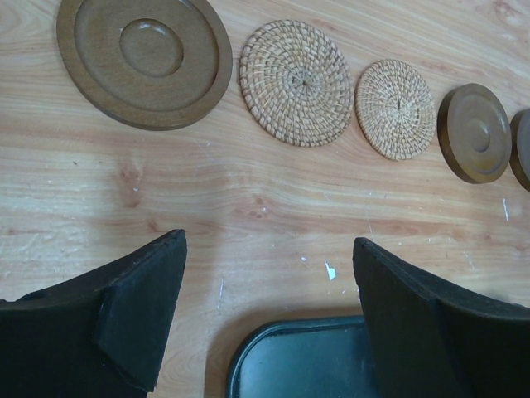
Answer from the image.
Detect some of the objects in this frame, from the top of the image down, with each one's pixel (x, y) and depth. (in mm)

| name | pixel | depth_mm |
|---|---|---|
| round brown wooden plate | [156, 65] | 217 |
| round woven rattan coaster | [295, 81] | 262 |
| round woven rattan coaster | [395, 109] | 305 |
| round brown wooden plate | [475, 138] | 348 |
| dark green tray | [324, 357] | 255 |

